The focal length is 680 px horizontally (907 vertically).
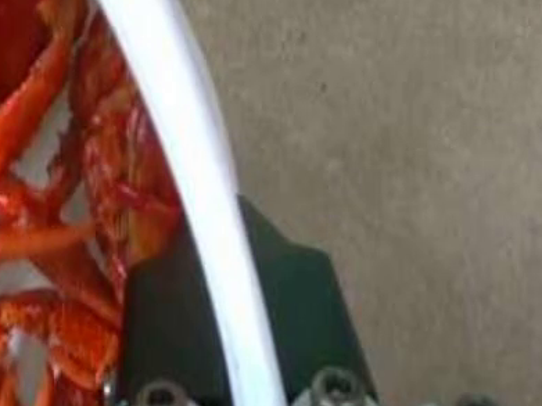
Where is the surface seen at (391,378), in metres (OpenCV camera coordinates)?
(0.122, 0.138, 0.743)

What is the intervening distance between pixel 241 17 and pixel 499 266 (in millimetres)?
331

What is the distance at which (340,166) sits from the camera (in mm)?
745

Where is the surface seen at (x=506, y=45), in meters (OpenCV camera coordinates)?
(0.225, -0.116, 0.703)

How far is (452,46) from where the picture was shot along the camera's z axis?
0.71 m

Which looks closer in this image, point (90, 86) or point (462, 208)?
point (90, 86)

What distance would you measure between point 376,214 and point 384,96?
0.09 metres

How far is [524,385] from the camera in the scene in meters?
0.71

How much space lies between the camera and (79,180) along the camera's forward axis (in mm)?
148

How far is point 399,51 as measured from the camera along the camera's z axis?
72.7 centimetres

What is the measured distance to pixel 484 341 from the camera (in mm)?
718

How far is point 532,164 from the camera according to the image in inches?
27.58

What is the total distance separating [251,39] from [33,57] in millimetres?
630

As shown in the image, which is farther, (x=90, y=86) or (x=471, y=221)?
(x=471, y=221)

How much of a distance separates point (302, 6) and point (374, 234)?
20.0 centimetres

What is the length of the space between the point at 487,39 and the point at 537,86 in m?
0.06

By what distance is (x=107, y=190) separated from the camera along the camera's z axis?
0.482 feet

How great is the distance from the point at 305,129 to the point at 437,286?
18.1 cm

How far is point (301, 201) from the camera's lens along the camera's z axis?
75.7 centimetres

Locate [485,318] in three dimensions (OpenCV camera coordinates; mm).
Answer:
(208, 85, 716)
